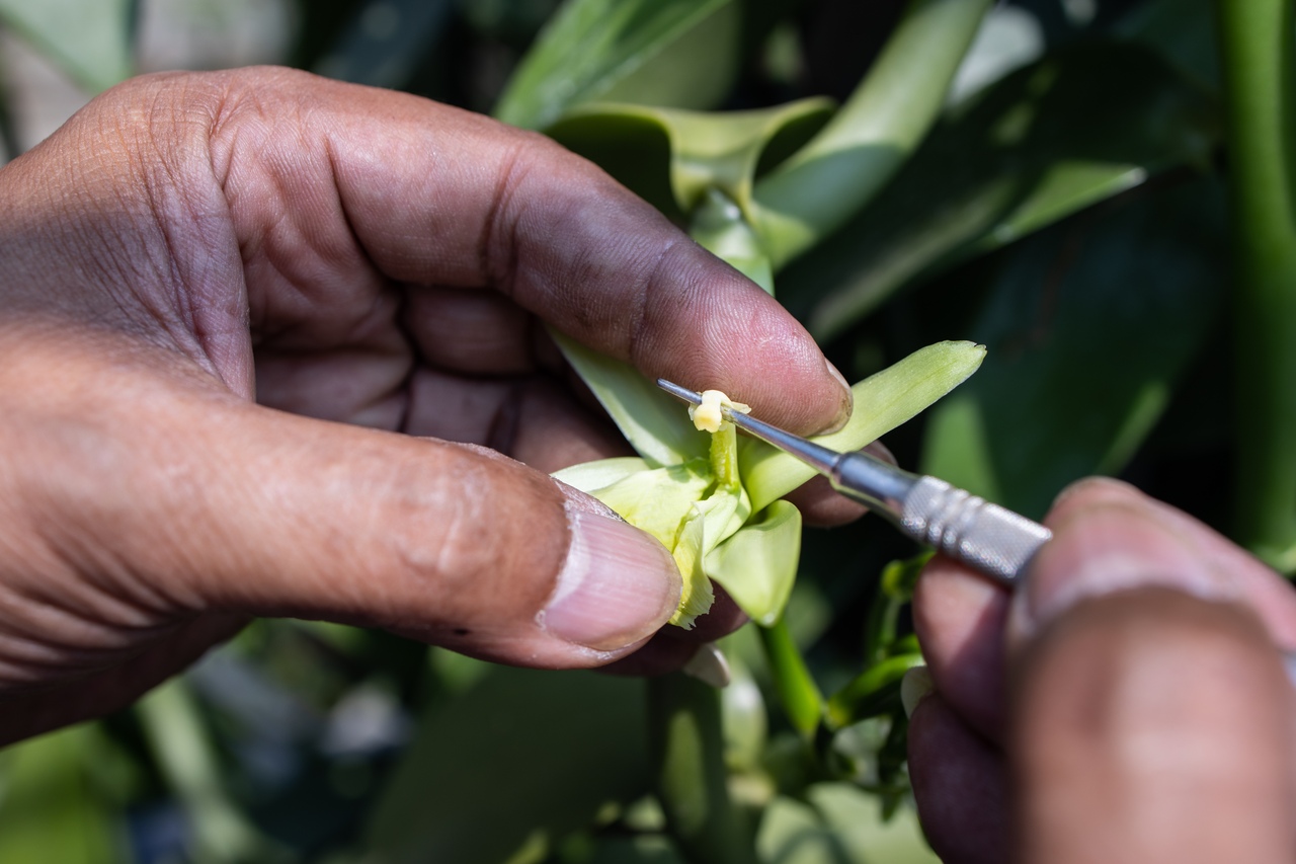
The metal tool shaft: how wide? about 7 millimetres
